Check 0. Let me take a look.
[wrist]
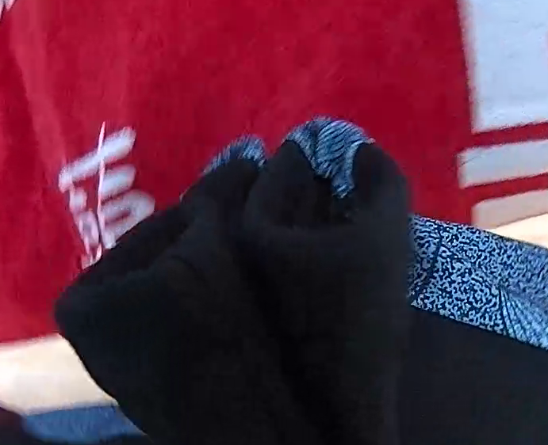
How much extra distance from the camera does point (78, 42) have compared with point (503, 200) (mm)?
43 mm
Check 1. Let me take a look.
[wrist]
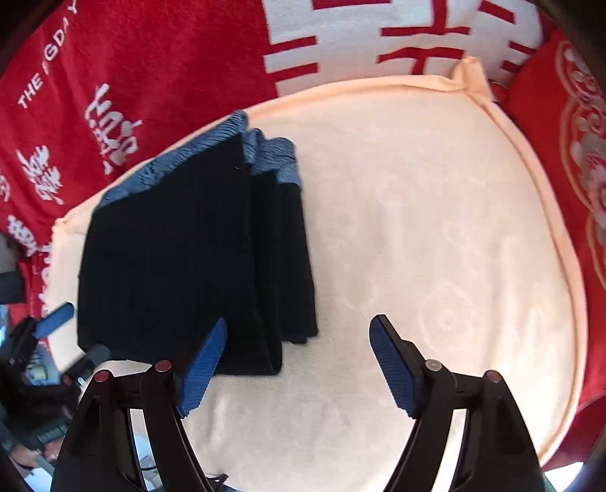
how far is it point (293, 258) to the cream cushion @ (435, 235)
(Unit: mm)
109 mm
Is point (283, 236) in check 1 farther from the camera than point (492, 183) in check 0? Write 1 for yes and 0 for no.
0
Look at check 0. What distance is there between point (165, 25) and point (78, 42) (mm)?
80 mm
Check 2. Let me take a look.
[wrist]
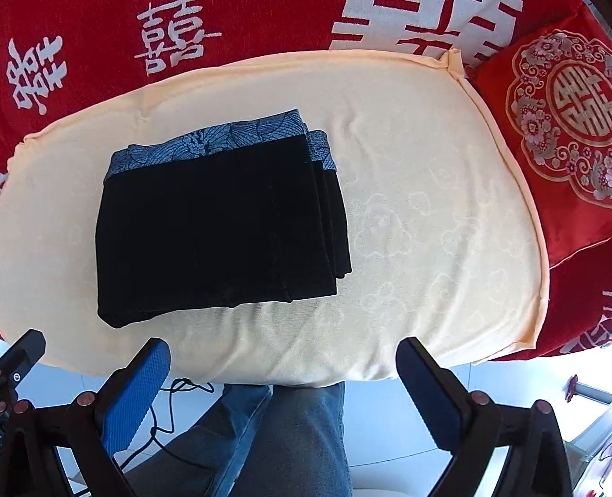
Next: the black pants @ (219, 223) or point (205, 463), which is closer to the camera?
the black pants @ (219, 223)
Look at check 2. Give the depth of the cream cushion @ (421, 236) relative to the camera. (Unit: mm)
315 mm
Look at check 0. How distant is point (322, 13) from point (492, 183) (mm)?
139 mm
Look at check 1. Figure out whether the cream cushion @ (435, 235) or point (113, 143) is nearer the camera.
the cream cushion @ (435, 235)
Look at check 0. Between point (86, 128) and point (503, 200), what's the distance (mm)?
291 mm
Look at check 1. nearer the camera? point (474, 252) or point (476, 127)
point (474, 252)
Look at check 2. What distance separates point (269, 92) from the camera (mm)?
364 mm
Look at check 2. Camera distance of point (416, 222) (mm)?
317 mm
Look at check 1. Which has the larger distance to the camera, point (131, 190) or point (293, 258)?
point (131, 190)
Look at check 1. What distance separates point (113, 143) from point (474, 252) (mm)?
438 mm
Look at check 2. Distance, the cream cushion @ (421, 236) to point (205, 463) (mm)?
450 mm
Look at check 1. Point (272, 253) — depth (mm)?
136 mm
